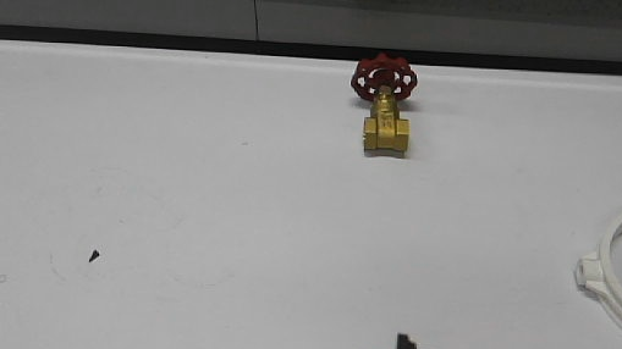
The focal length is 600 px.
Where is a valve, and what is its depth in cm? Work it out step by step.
Location: (384, 81)
Edges: (379, 147), (385, 54)
Size in pixels = √((385 − 379)² + (147 − 54)²) = 93 px
Real size ≈ 7.5 cm
Depth = focal length × real size ÷ size in pixels = 600 × 7.5 ÷ 93 = 48.4 cm
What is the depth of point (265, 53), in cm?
53.6
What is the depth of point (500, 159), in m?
0.476
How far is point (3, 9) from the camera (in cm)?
49.8
